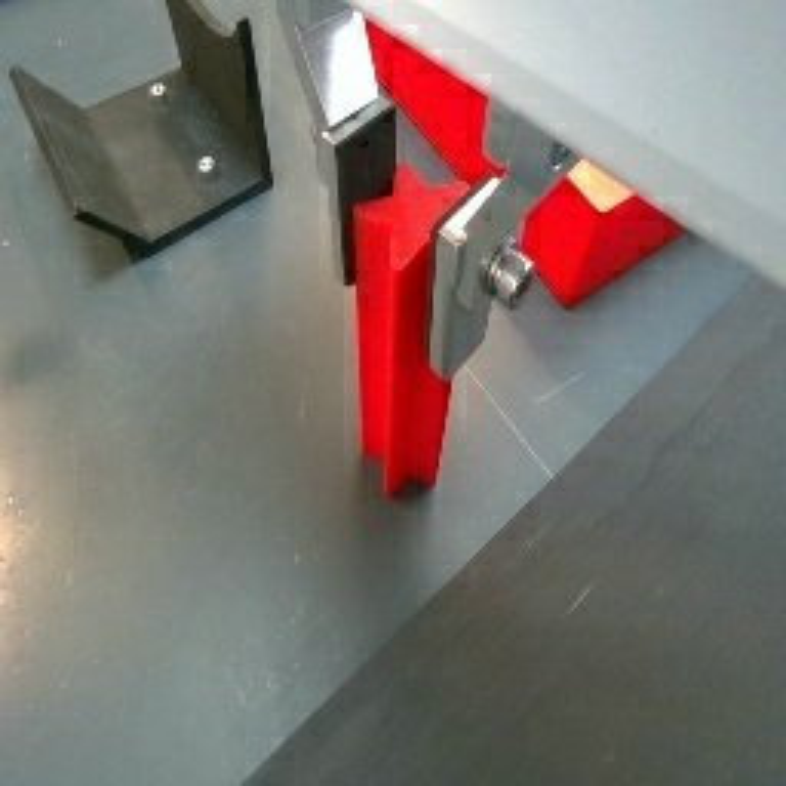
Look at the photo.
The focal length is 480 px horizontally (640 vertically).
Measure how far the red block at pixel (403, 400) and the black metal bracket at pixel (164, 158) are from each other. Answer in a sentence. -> It's about 8.5 in.
